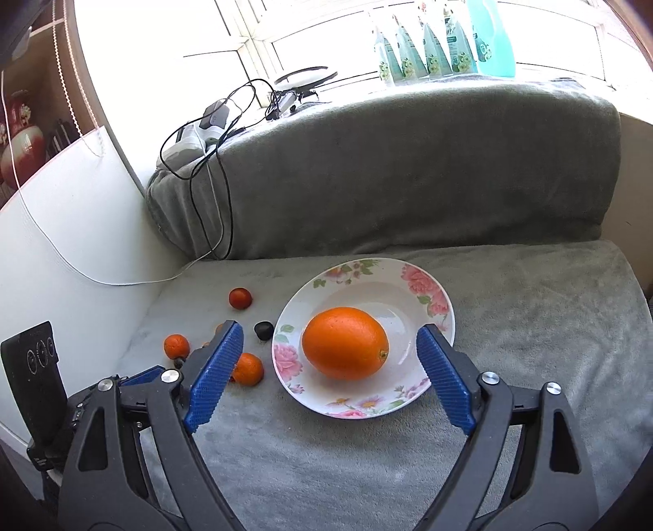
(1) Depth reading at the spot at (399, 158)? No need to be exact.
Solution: 26 cm
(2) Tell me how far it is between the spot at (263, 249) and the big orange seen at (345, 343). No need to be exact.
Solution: 30 cm
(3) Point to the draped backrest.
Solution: (408, 176)
